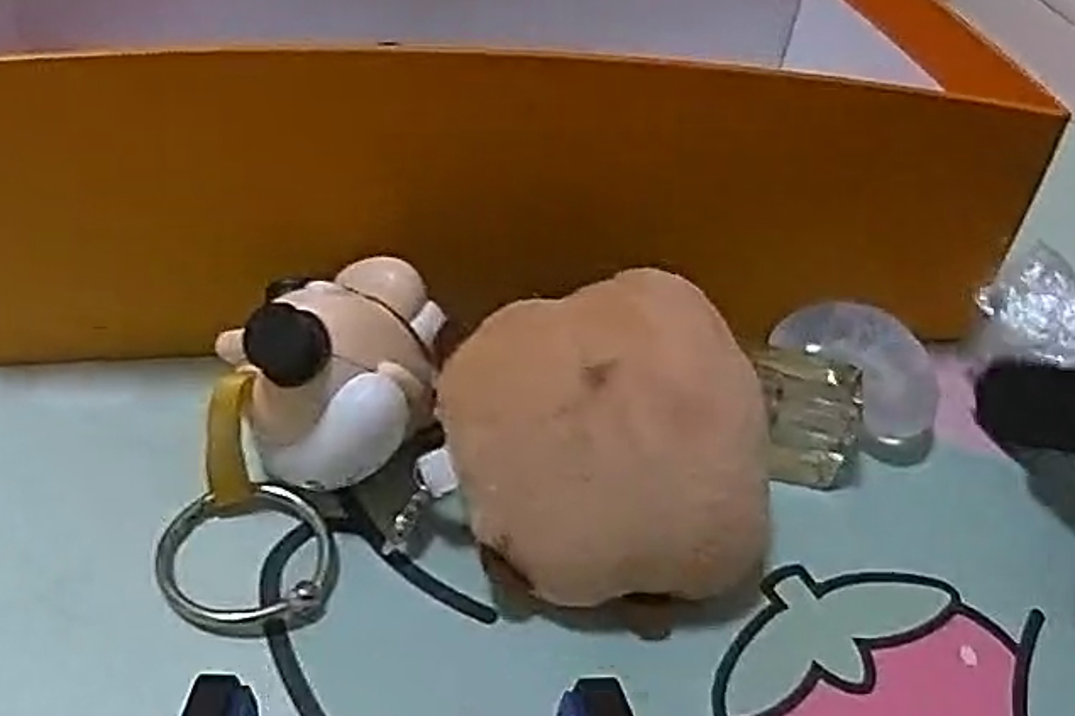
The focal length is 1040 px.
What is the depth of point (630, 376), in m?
0.151
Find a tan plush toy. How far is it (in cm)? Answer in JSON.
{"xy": [606, 430], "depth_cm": 14.9}
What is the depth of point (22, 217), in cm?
16.8
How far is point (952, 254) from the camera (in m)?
0.209
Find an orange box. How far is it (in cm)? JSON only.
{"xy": [165, 87], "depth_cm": 15.5}
